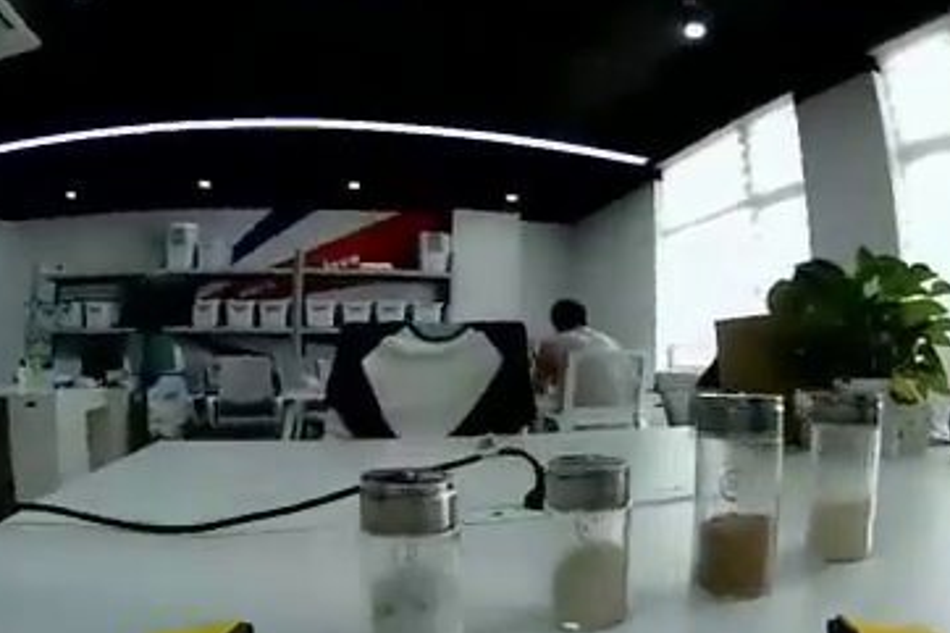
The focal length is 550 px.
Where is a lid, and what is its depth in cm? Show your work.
Position in the image: (583, 481)
Opposite edges: (547, 483), (628, 483)
Apparent span = 628 − 547 = 81 px
Actual span ≈ 4.1 cm
Distance from the camera = focal length × actual span ÷ apparent span = 550 × 4.1 ÷ 81 = 27.8 cm
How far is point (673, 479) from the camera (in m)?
0.688
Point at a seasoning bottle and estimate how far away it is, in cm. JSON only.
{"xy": [741, 426], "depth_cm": 30.0}
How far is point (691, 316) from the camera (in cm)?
401.1
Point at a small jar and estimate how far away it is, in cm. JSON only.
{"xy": [408, 505], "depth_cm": 21.9}
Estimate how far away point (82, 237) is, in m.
3.697
